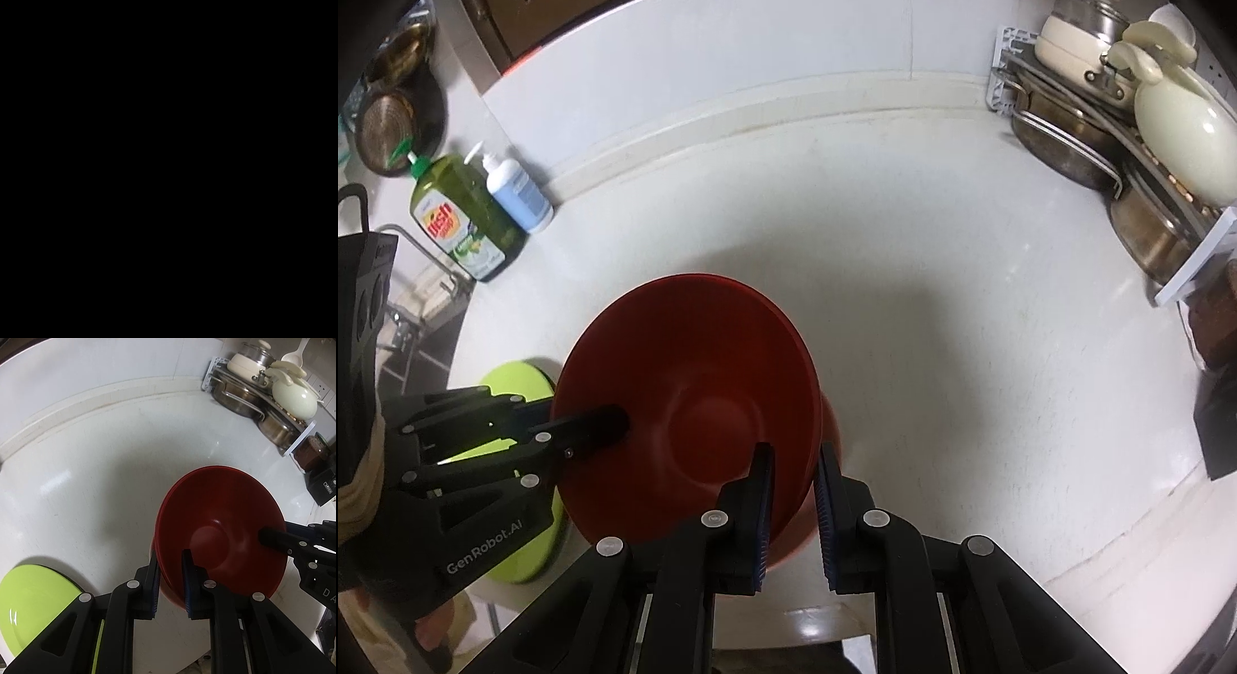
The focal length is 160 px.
Pick the farther one: point (x=281, y=567) or point (x=103, y=572).
point (x=103, y=572)
What's the 3D distance point (x=103, y=572) to the red bowl at (x=221, y=534) in centimetres? Digits only.
15.7
Estimate depth: the red bowl at (x=221, y=534). In centimetres, please. Digits only.
15.9
is the camera less than 40 centimeters away from point (x=138, y=635)
yep
What's the range from the camera to point (x=293, y=560) in centimetres? Digits only.
23.9
Find the distance between point (x=255, y=523) and the camera. In centimetres, please. Digits only.
14.2
Which of these is closer to the viewer: point (x=157, y=385) or point (x=41, y=536)?
point (x=41, y=536)
